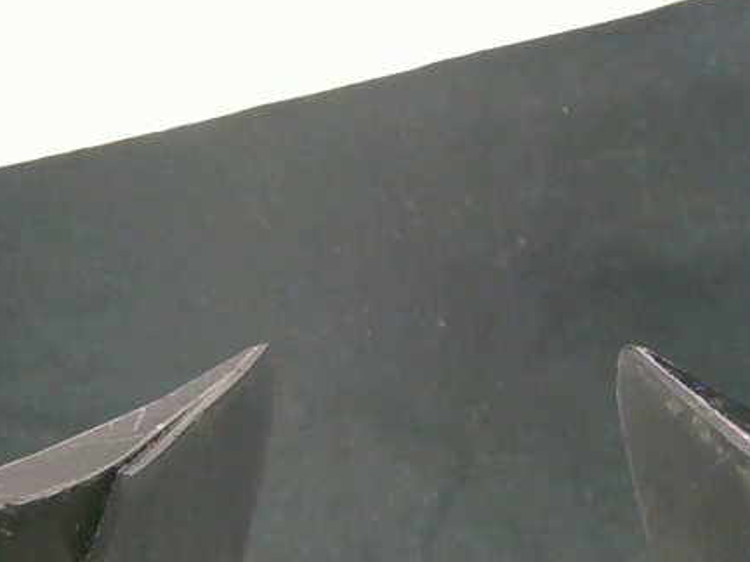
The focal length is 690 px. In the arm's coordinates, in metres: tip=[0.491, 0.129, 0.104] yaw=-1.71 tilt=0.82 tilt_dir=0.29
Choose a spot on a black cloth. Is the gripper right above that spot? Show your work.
Black cloth: pixel (447, 240)
Going straight down, the gripper lands at: (554, 300)
Error right in the picture ≈ -0.038 m
Error up in the picture ≈ 0.019 m
Picture right, in the arm's axes = (cos(yaw), sin(yaw)) = (cos(-1.71), sin(-1.71)) = (-0.139, -0.990)
Picture up, in the arm's axes = (-sin(yaw), cos(yaw)) = (0.990, -0.139)
Move = error right · picture right + error up · picture up = -0.038 · (-0.139, -0.990) + 0.019 · (0.990, -0.139) = (0.024, 0.035) m
New position = tip + move = (0.491, 0.129) + (0.024, 0.035) = (0.515, 0.164) m
Distance to move = √(0.024² + 0.035²) = 0.042 m
Lined up (within 0.02 m)? 0.042 ≥ 0.02, so no
